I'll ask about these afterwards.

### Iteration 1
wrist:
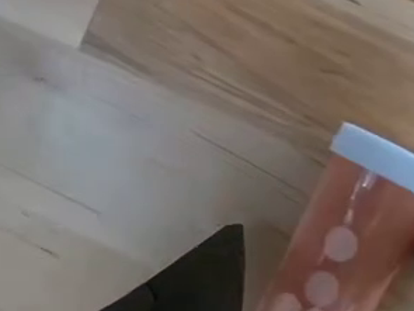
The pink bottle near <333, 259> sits 4.0 inches from the camera.

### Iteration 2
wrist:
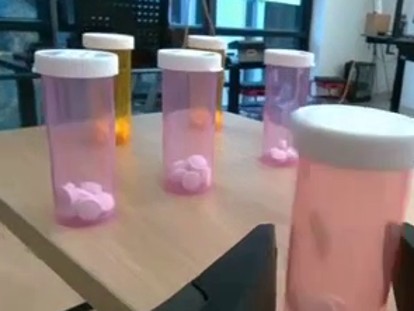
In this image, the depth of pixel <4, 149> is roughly 10.6 inches.
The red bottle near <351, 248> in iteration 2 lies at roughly 3.3 inches from the camera.
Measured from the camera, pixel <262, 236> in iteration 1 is 4.5 inches away.
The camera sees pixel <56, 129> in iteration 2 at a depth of 6.8 inches.
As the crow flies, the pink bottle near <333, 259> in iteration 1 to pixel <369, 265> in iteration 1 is 0.3 inches.
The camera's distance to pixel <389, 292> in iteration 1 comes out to 4.1 inches.
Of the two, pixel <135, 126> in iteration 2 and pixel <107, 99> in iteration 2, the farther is pixel <135, 126> in iteration 2.
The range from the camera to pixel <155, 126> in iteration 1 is 4.8 inches.
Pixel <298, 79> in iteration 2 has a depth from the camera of 9.4 inches.
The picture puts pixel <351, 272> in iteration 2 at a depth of 3.4 inches.
